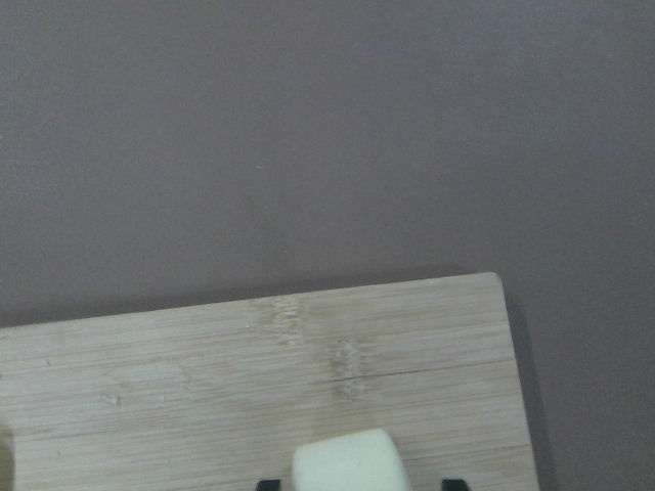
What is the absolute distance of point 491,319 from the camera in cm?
18.0

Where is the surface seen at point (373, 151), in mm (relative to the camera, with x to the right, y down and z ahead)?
(20, -42, 207)

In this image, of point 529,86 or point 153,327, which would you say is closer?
point 153,327

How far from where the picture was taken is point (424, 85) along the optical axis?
0.699ft

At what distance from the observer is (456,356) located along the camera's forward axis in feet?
0.579

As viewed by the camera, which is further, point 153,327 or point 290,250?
point 290,250

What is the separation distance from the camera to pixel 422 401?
0.173 meters

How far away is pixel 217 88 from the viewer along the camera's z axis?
207mm

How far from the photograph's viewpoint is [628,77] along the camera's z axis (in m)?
0.214

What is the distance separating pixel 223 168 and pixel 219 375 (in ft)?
0.280

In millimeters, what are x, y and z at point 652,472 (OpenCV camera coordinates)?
(129, 89, 187)

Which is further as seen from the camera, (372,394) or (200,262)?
(200,262)

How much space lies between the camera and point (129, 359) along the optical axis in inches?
6.87

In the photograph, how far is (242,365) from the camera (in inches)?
6.87

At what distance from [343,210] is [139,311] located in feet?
0.305

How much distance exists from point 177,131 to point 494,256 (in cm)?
14.4

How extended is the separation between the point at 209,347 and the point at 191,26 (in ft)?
0.458

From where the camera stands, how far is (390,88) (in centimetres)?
21.2

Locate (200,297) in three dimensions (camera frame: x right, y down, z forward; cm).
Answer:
(-5.2, 2.0, 19.3)

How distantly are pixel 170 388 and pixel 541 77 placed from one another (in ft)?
0.670

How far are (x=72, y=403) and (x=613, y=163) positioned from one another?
0.786 ft
